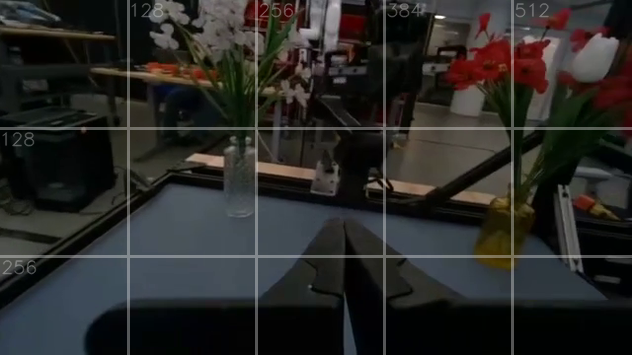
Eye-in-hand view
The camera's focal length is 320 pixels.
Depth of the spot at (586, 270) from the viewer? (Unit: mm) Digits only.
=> 613
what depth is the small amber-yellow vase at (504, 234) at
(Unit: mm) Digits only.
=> 477
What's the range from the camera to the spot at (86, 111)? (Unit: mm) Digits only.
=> 2270
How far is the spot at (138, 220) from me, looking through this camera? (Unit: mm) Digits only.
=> 507
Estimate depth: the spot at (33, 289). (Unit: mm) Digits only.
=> 357
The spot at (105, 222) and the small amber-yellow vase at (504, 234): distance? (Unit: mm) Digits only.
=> 595
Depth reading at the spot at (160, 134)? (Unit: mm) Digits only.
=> 3234
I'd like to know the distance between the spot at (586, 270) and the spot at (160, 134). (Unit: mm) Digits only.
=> 3433
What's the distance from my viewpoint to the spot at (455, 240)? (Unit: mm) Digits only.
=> 559
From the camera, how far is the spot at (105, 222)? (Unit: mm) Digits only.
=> 469
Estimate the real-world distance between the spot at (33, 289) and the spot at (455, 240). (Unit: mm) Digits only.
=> 599
